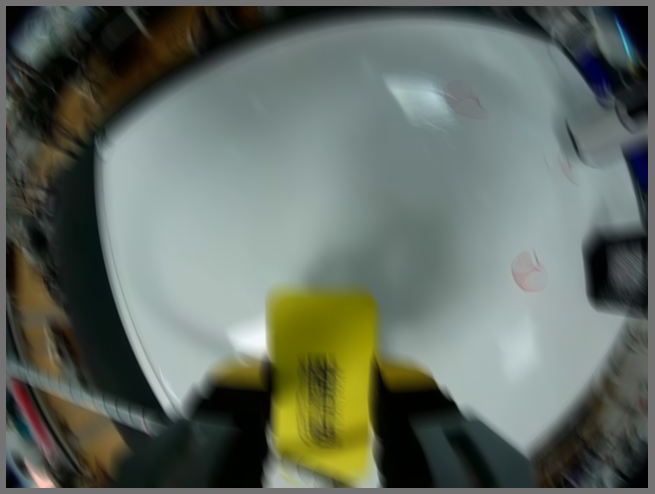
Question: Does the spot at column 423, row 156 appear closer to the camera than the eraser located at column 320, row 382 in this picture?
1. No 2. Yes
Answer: 1. No

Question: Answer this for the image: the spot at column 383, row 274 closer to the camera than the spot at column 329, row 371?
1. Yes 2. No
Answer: 2. No

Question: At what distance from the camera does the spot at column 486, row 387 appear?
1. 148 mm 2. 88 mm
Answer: 1. 148 mm

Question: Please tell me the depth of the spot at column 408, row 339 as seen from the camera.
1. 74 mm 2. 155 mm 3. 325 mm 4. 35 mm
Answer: 2. 155 mm

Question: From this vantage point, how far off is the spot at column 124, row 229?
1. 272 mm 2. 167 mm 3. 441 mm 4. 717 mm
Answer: 2. 167 mm

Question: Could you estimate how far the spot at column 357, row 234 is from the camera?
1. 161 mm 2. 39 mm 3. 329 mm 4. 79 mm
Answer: 1. 161 mm

